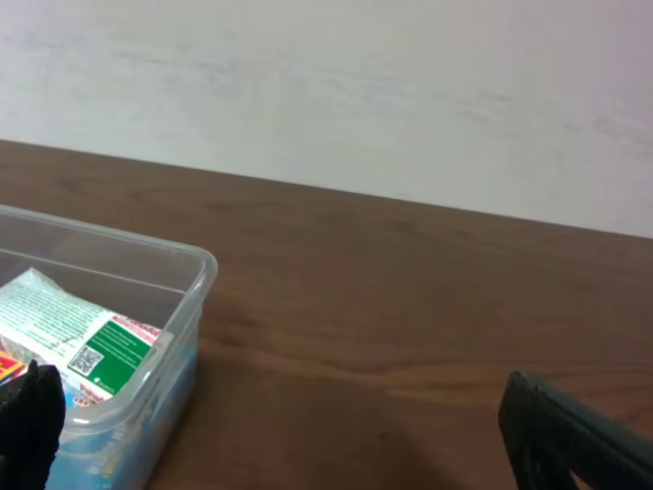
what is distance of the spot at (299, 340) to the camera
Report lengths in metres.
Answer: Approximately 0.353 metres.
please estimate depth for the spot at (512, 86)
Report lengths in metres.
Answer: Close to 0.532 metres.
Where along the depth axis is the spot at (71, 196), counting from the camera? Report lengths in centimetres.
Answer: 48.9 centimetres, roughly.
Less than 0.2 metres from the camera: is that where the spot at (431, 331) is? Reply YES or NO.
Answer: NO.
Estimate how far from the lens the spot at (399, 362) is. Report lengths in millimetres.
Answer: It's 351 millimetres away.
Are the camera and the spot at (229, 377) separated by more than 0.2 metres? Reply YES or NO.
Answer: YES.
